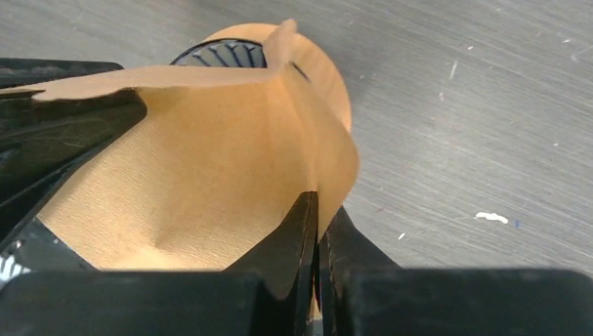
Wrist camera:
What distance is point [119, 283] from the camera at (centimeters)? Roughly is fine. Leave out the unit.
3
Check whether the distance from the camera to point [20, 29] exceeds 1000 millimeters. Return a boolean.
False
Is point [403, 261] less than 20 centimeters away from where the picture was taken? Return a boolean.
False
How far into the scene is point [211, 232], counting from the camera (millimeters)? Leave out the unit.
150
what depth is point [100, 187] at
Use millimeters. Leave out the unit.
143
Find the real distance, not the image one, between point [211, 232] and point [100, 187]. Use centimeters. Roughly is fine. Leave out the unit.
4
